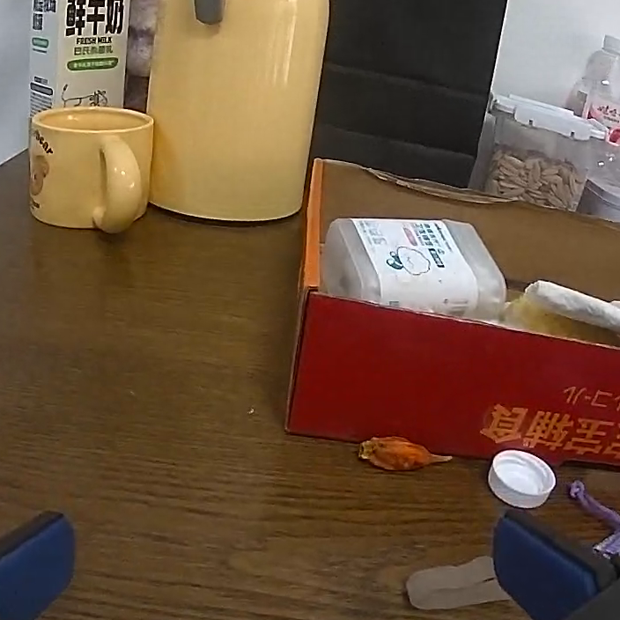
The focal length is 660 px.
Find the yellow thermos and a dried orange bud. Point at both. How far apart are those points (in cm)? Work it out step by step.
Yellow thermos: at (238, 58), depth ≈ 45.5 cm
Dried orange bud: at (398, 454), depth ≈ 27.9 cm
Offset in the image plane ≈ 27.7 cm
Depth offset = 45.5 - 27.9 = 17.6 cm
Straight-line distance = √(offset in the image plane² + depth offset²) = √(27.7² + 17.6²) = 32.8 cm
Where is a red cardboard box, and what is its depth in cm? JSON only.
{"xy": [555, 393], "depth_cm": 27.1}
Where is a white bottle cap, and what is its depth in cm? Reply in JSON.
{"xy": [521, 478], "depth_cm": 27.5}
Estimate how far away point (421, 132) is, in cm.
61.3
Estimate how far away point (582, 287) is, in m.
0.487
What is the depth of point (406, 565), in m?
0.237
